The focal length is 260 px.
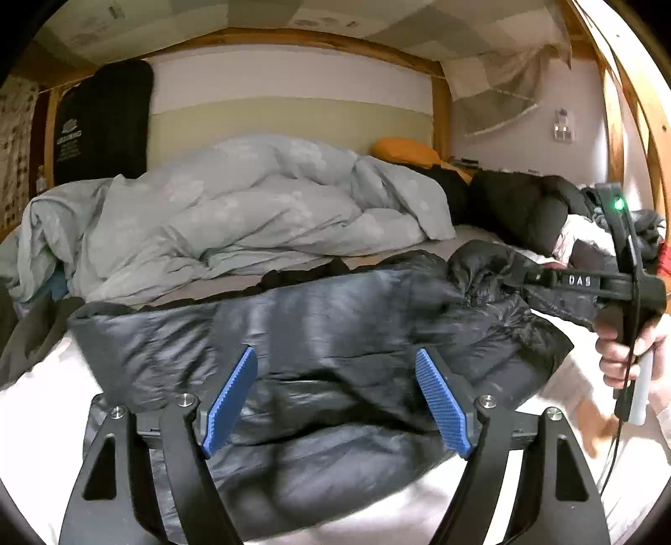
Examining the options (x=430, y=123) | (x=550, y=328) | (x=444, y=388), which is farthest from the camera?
(x=430, y=123)

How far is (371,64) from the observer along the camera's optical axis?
96.1 centimetres

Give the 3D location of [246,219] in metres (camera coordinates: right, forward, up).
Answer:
(-0.190, 0.530, 0.131)

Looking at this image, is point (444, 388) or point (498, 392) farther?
point (498, 392)

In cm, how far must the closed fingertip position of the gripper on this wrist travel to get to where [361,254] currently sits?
51.9

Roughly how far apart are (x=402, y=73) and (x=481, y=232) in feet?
3.163

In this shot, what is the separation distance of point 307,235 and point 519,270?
0.472 meters

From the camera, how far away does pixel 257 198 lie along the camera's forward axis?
1.755 ft

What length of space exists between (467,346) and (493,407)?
0.203m

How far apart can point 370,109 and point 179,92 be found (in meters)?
0.900

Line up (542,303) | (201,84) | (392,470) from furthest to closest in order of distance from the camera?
(201,84), (542,303), (392,470)

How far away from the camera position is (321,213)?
57.6 centimetres

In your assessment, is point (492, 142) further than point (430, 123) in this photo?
No

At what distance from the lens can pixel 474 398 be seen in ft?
0.229

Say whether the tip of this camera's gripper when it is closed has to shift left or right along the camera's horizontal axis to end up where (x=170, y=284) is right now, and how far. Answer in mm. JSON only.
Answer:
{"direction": "left", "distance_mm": 337}

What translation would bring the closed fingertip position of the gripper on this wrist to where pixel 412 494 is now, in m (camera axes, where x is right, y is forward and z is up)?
(0.065, 0.016, -0.140)

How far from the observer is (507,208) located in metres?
0.720

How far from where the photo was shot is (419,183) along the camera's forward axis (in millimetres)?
806

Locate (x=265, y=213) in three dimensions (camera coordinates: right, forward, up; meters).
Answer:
(-0.147, 0.536, 0.144)

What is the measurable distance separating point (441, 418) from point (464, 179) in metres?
1.167

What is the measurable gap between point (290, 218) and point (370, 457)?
19.47 inches

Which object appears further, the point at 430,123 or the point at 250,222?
the point at 430,123

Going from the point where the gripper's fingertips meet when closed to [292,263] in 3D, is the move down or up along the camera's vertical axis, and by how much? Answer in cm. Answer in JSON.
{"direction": "up", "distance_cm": 7.0}

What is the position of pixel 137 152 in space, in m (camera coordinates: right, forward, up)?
(-0.785, 0.714, 0.508)

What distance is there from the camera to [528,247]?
0.670 m

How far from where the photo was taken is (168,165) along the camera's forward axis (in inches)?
23.25

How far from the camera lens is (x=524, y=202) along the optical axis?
2.174ft
